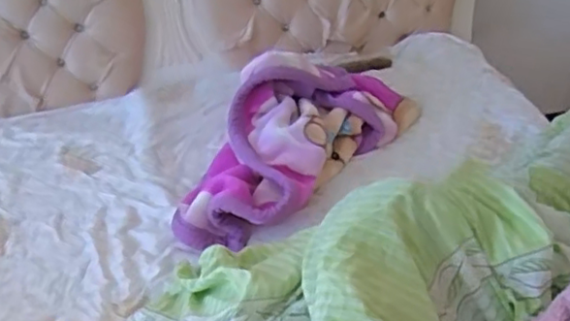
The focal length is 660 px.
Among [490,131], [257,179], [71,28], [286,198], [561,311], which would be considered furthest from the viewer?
[71,28]

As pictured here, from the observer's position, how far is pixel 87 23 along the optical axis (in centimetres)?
187.2

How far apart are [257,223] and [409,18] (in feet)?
3.220

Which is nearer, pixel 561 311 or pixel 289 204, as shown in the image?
pixel 561 311

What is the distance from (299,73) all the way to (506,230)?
0.765 meters

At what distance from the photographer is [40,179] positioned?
1.629 metres

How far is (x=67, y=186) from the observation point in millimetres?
1603

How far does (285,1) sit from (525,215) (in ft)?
3.784

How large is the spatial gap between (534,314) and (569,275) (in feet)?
0.297

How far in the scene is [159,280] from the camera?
1286 millimetres

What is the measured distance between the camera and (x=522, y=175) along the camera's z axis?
1.212 meters

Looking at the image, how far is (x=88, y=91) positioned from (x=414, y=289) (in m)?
1.344

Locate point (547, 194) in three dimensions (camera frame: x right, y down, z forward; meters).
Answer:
(0.478, 0.062, 1.208)

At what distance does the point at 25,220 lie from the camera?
1.505 meters

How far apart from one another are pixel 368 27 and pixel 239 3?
39.3 centimetres

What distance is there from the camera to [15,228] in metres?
1.487

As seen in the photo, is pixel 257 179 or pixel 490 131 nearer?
pixel 257 179

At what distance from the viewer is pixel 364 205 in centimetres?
99.3

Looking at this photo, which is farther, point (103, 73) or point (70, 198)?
point (103, 73)

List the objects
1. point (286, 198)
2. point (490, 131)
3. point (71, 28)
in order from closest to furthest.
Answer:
point (286, 198) < point (490, 131) < point (71, 28)

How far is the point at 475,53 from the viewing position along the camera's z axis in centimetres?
193.2

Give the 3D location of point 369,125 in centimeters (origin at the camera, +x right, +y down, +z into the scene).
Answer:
(20.4, -8.4, 159.6)

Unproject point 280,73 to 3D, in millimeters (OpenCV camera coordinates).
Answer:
(-10, -209, 1584)
